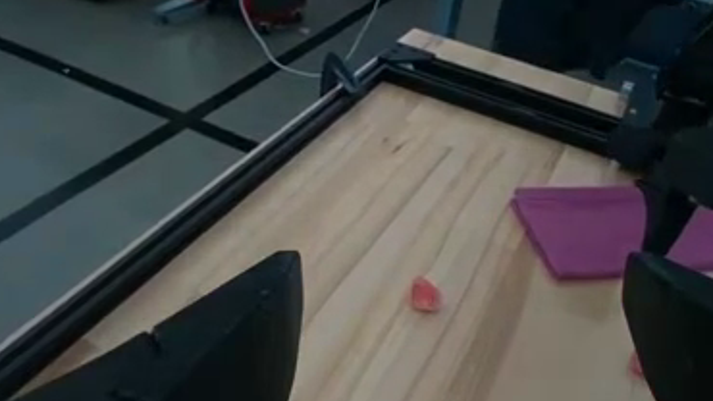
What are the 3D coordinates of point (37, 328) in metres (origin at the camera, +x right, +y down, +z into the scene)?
(-0.215, 0.086, 0.444)

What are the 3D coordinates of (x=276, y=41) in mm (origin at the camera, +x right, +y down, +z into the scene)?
(-349, -707, 2784)

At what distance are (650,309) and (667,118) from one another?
2.134 feet

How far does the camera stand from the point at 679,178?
382 millimetres

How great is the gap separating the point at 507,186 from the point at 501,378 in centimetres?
24.8

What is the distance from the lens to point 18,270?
1616 mm

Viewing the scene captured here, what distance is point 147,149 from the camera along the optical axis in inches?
81.16

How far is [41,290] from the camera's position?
1571 millimetres

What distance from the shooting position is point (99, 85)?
7.691ft

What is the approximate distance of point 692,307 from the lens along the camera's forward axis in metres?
0.083

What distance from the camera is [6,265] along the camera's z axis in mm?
1624

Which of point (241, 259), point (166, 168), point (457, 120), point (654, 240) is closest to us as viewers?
point (654, 240)

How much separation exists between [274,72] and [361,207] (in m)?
2.065

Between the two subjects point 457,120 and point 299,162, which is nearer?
point 299,162

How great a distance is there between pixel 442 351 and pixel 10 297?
4.556 feet

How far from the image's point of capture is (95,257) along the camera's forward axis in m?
1.672

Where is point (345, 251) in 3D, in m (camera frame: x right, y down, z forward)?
(-0.008, 0.044, 0.556)

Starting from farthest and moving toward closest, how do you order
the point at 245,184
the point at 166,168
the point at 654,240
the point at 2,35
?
the point at 2,35 → the point at 166,168 → the point at 245,184 → the point at 654,240

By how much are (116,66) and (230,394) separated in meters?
2.610

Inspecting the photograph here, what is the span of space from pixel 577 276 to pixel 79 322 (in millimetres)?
403

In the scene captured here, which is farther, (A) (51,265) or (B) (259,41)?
(B) (259,41)

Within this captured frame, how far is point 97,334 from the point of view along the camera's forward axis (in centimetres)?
46.5

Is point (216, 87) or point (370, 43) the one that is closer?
point (216, 87)
